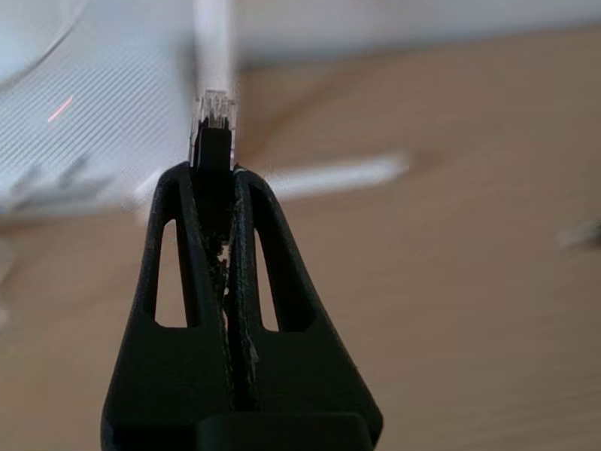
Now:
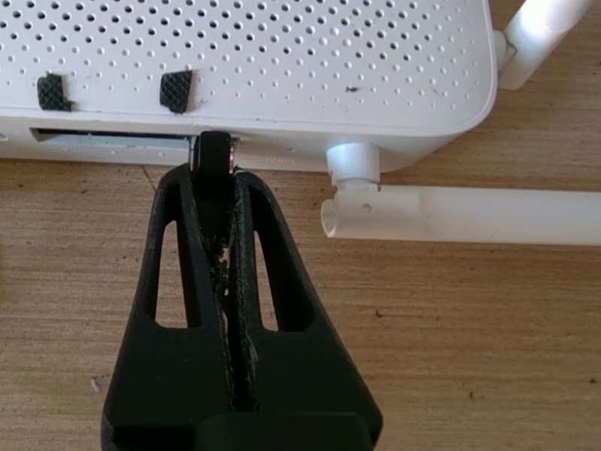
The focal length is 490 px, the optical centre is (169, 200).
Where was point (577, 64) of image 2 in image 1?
[289, 146]
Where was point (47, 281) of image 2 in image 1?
[52, 280]
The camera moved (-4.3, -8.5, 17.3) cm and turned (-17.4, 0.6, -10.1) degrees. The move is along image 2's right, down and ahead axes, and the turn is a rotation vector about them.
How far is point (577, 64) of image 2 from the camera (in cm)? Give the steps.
In image 1: (289, 146)
Lens distortion: too large to triangulate
Estimated depth ≈ 17.3 cm
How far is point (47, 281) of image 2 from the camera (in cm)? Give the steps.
In image 1: (52, 280)
Lens distortion: small
Without the rotation = (52, 280) rotated by (17.4, -0.6, 10.1) degrees = (47, 108)
Parallax in y = 108 − 281 = -173 px
Pixels from centre = 108 − 200 = -92 px
Depth = (focal length × move down − pixels from centre × move ahead) ÷ parallax = (490 × (-8.5) − (-92) × 17.3) ÷ (-173) = (-4165 − (-1591.6)) ÷ (-173) = -2573.4 ÷ (-173) = 14.9 cm
